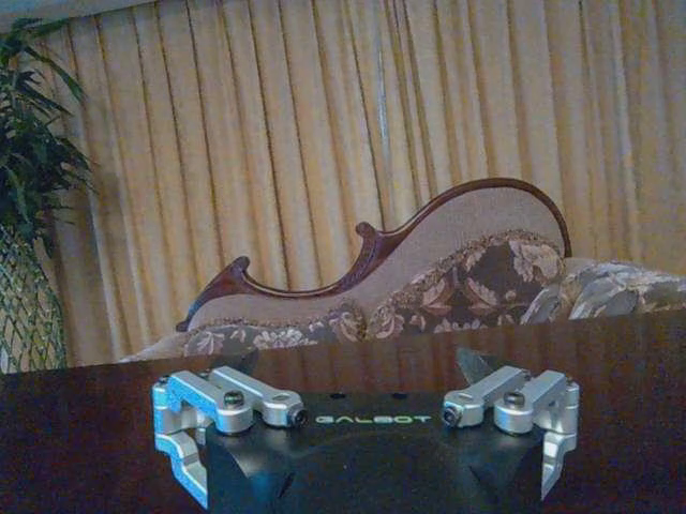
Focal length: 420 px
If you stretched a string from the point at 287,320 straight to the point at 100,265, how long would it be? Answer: approx. 1.5 m
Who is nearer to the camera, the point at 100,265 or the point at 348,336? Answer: the point at 348,336
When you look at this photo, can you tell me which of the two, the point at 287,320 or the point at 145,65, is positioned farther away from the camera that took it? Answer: the point at 145,65
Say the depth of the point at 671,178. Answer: approx. 2.1 m
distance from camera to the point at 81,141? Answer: approx. 2.4 m
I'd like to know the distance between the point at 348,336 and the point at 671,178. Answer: approx. 1.9 m
